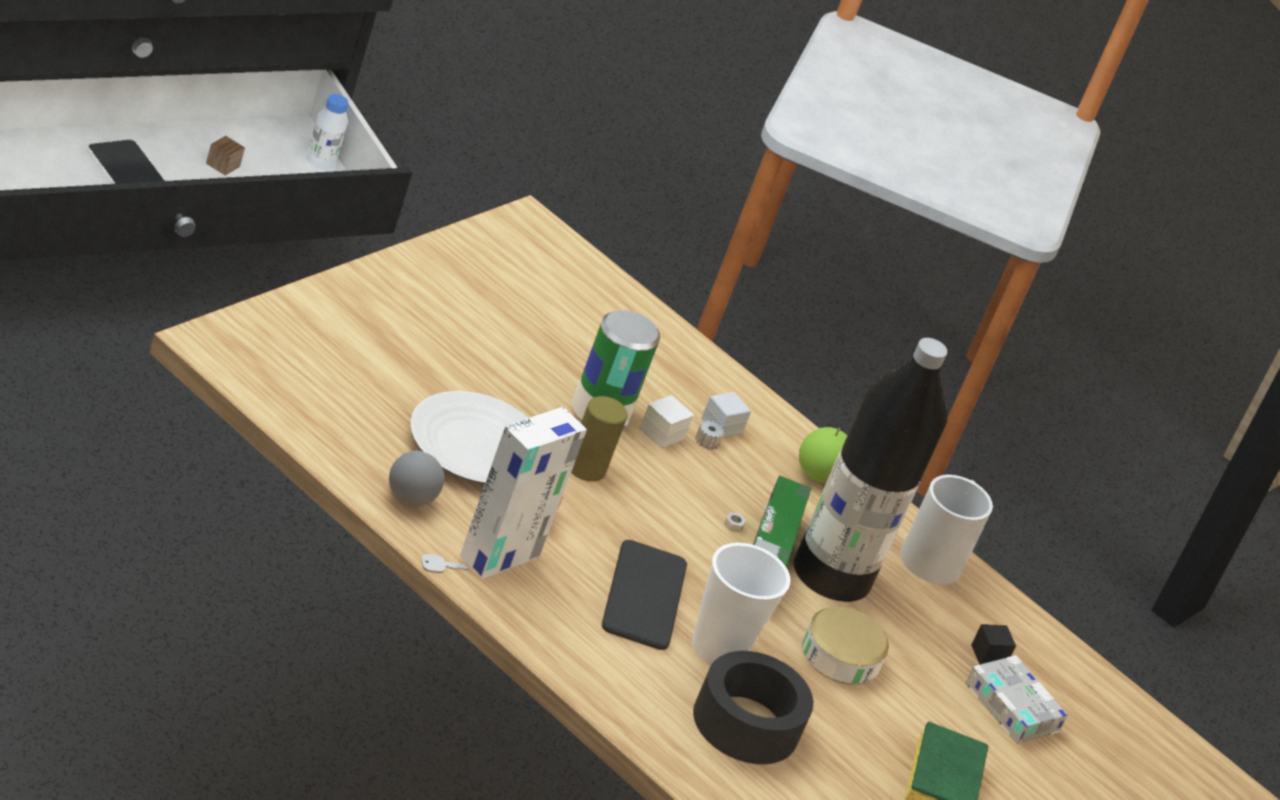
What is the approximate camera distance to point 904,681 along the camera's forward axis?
3.31 metres

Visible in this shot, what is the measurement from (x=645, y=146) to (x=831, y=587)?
191.2 centimetres

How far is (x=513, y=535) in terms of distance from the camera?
10.587ft

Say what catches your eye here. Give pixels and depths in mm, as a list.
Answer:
- cube (666, 421): 3479 mm

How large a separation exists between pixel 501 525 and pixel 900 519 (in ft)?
1.41

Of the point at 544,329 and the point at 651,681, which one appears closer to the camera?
the point at 651,681

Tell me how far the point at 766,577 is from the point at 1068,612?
1.40 metres

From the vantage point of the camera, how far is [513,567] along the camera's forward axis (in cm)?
326.9

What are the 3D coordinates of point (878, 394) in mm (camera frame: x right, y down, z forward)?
(241, -6, 3259)

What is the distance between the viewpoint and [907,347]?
4951mm

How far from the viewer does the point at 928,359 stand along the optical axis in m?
3.23

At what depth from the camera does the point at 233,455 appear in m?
4.28

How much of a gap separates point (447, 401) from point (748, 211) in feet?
3.80

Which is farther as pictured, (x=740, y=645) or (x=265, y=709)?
(x=265, y=709)

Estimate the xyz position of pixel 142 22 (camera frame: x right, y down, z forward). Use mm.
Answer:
(-672, -510, 4360)

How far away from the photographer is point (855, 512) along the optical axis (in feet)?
10.87

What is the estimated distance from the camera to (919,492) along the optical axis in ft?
15.31
